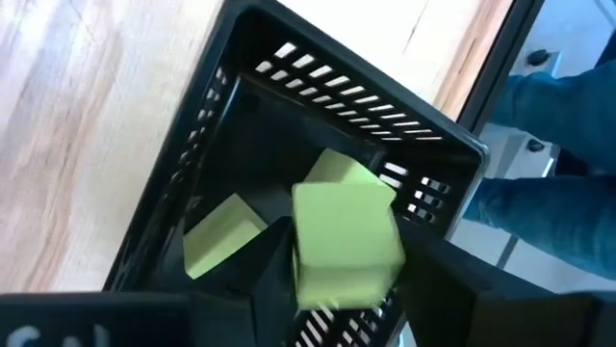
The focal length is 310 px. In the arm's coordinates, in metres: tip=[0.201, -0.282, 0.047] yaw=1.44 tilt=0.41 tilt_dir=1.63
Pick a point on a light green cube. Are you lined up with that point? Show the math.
Light green cube: pixel (346, 242)
Spot straight below the gripper: (339, 231)
Gap right in the picture ≈ -0.009 m, ignoring height (the point only appears right of the landing spot because of the viewpoint)
Gap up in the picture ≈ 0.006 m, ignoring height (the point only appears below the landing spot because of the viewpoint)
Picture right, in the arm's axes = (cos(yaw), sin(yaw)) = (cos(1.44), sin(1.44)) = (0.130, 0.991)
Picture up, in the arm's axes = (-sin(yaw), cos(yaw)) = (-0.991, 0.130)
Move = gap right · picture right + gap up · picture up = -0.009 · (0.130, 0.991) + 0.006 · (-0.991, 0.130) = (-0.007, -0.008) m
New position = tip + move = (0.201, -0.282) + (-0.007, -0.008) = (0.194, -0.290) m
Length of the move = √((-0.007)² + (-0.008)²) = 0.011 m
Lined up (within 0.02 m)? 0.011 < 0.02, so yes
